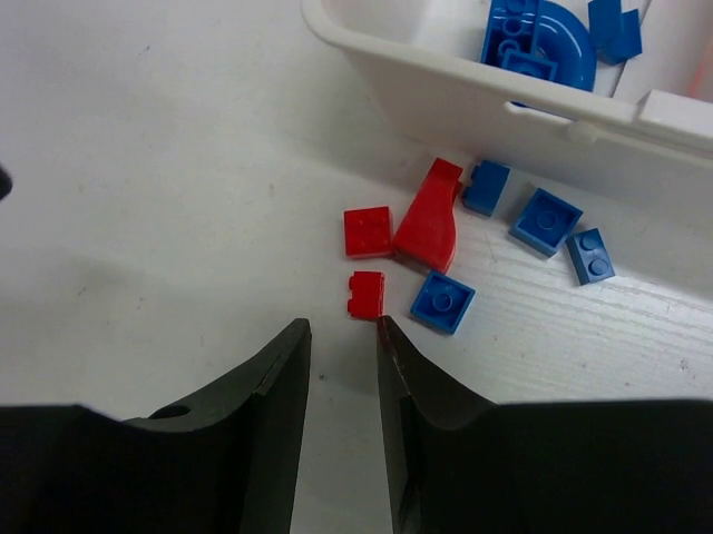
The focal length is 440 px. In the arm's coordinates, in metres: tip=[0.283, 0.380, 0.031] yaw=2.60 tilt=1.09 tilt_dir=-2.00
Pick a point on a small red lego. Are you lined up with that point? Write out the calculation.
Small red lego: pixel (364, 305)
Going straight down, the gripper lands at: (348, 328)
Offset right in the picture ≈ 0.008 m
Offset up in the picture ≈ 0.007 m
Picture right, in the arm's axes = (cos(yaw), sin(yaw)) = (cos(2.60), sin(2.60)) = (-0.857, 0.516)
Picture up, in the arm's axes = (-sin(yaw), cos(yaw)) = (-0.516, -0.857)
Move = offset right × picture right + offset up × picture up = 0.008 × (-0.857, 0.516) + 0.007 × (-0.516, -0.857) = (-0.010, -0.002) m
Target = tip + move = (0.283, 0.380) + (-0.010, -0.002) = (0.273, 0.378) m
Length of the move = √((-0.010)² + (-0.002)²) = 0.010 m
Lined up (within 0.02 m)? 0.010 < 0.02, so yes
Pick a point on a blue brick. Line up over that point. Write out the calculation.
Blue brick: pixel (443, 299)
Going straight down, the gripper lands at: (348, 328)
Offset right in the picture ≈ 0.034 m
Offset up in the picture ≈ 0.008 m
Picture right, in the arm's axes = (cos(yaw), sin(yaw)) = (cos(2.60), sin(2.60)) = (-0.857, 0.516)
Picture up, in the arm's axes = (-sin(yaw), cos(yaw)) = (-0.516, -0.857)
Move = offset right × picture right + offset up × picture up = 0.034 × (-0.857, 0.516) + 0.008 × (-0.516, -0.857) = (-0.033, 0.011) m
Target = tip + move = (0.283, 0.380) + (-0.033, 0.011) = (0.250, 0.391) m
Length of the move = √((-0.033)² + 0.011²) = 0.035 m
Already lined up (within 0.02 m)? 0.035 ≥ 0.02, so no
